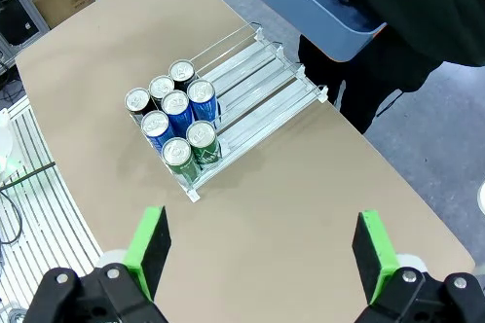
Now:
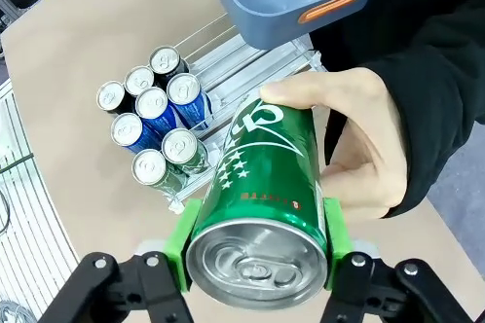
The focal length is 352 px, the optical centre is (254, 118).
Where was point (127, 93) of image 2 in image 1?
[152, 97]
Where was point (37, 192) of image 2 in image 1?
[52, 201]
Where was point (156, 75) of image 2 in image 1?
[175, 82]
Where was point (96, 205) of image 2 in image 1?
[118, 200]
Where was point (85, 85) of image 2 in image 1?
[102, 99]
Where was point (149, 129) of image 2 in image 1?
[172, 125]
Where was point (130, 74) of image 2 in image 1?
[153, 82]
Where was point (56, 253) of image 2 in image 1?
[71, 258]
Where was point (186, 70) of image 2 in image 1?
[197, 80]
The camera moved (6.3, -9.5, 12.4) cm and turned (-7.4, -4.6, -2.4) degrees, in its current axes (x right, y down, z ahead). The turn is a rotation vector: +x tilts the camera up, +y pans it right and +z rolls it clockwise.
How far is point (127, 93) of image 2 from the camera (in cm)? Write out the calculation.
Same point in image 1: (152, 97)
Lens distortion: too large to triangulate
Estimated depth ≈ 55.0 cm
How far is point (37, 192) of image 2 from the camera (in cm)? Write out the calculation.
Same point in image 1: (52, 201)
Lens distortion: too large to triangulate
Estimated depth ≈ 76.2 cm
